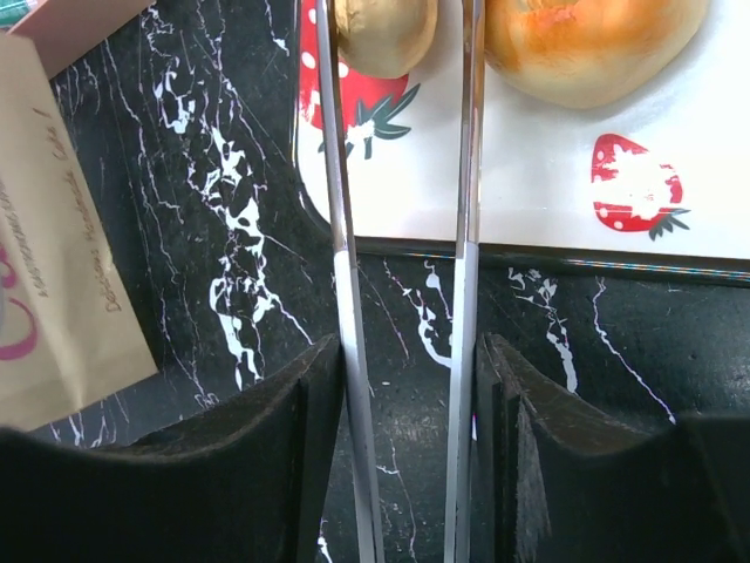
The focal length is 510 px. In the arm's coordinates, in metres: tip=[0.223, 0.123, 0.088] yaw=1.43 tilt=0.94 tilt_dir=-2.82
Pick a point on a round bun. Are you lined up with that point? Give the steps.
Round bun: pixel (575, 49)
Spot straight below the gripper: (508, 316)
Gap right in the image ~ 0.039 m
Gap up in the image ~ 0.088 m
Image right, in the arm's axes = (cos(yaw), sin(yaw)) = (cos(1.43), sin(1.43)) = (0.140, 0.990)
Image up, in the arm's axes = (-sin(yaw), cos(yaw)) = (-0.990, 0.140)
Move = gap right * image right + gap up * image up = 0.039 * (0.140, 0.990) + 0.088 * (-0.990, 0.140) = (-0.082, 0.051) m
Goal = tip + move = (0.223, 0.123) + (-0.082, 0.051) = (0.141, 0.174) m
Distance to move = sqrt((-0.082)**2 + 0.051**2) = 0.097 m
Lined up (within 0.02 m)? 0.097 >= 0.02, so no
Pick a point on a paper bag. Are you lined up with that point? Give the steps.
Paper bag: pixel (36, 317)
Spot straight below the gripper: (508, 316)
Gap right in the image ~ -0.234 m
Gap up in the image ~ -0.007 m
Image right, in the arm's axes = (cos(yaw), sin(yaw)) = (cos(1.43), sin(1.43)) = (0.140, 0.990)
Image up, in the arm's axes = (-sin(yaw), cos(yaw)) = (-0.990, 0.140)
Move = gap right * image right + gap up * image up = -0.234 * (0.140, 0.990) + (-0.007) * (-0.990, 0.140) = (-0.026, -0.233) m
Goal = tip + move = (0.223, 0.123) + (-0.026, -0.233) = (0.197, -0.110) m
Distance to move = sqrt((-0.026)**2 + (-0.233)**2) = 0.234 m
Lined up (within 0.02 m)? 0.234 >= 0.02, so no
